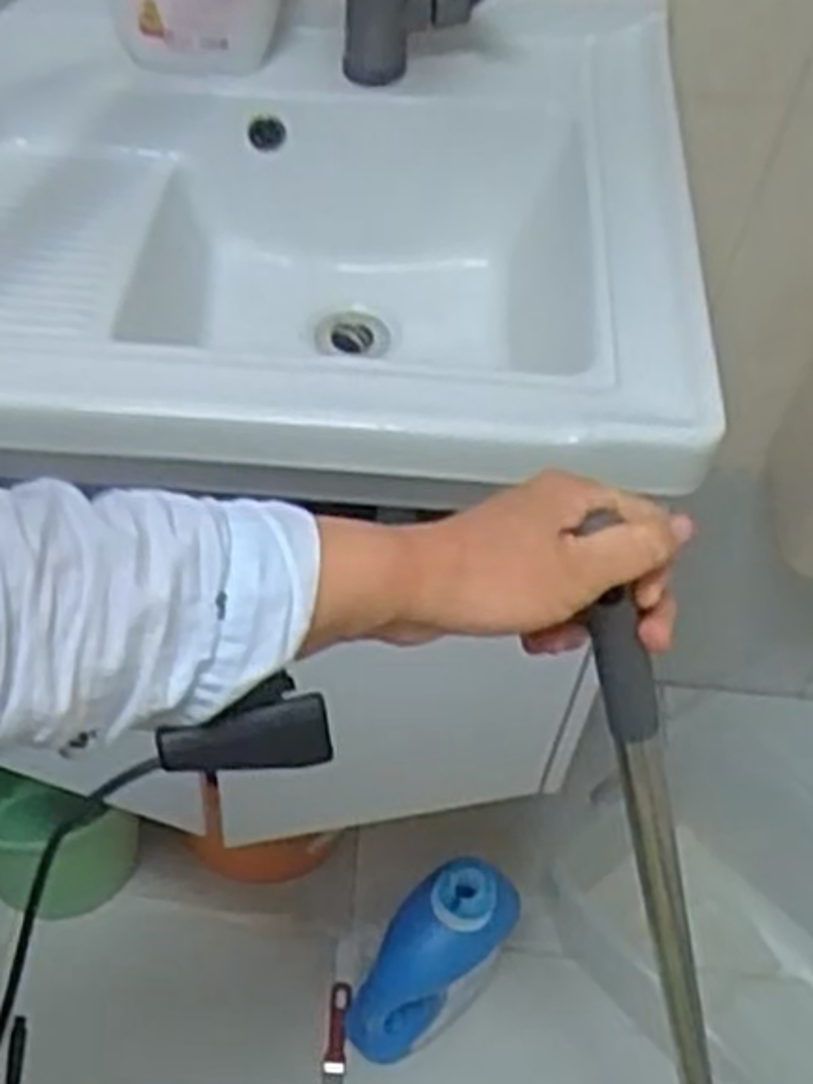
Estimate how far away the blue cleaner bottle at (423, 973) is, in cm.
139.1
